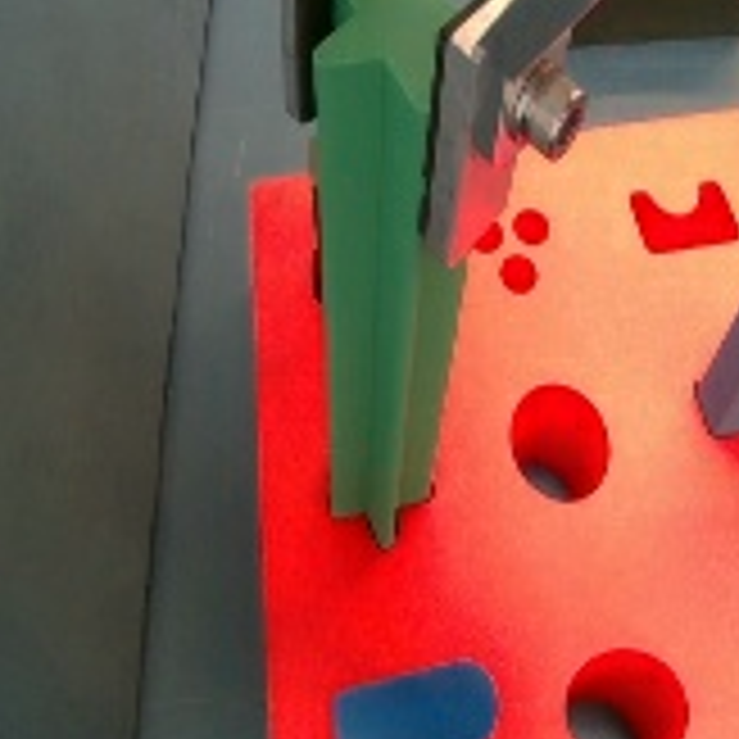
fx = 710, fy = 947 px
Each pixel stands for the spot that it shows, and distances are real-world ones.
Give me the direct distance from the point at 632,383 to the point at 215,319. Answer in a sentence.

The distance of the point at 632,383 from the point at 215,319 is about 18.8cm.

Give me the direct distance from the point at 464,115 to the point at 600,673. Answer in a sentence.

The distance of the point at 464,115 from the point at 600,673 is about 18.2cm.

Give me the direct distance from the point at 2,219 to the point at 609,519. Answer in a sentence.

The distance of the point at 2,219 from the point at 609,519 is about 24.6cm.

Tell me the distance from the viewpoint to the point at 2,219. Answer in a sentence.

From the viewpoint of this photo, the point at 2,219 is 27.7cm away.

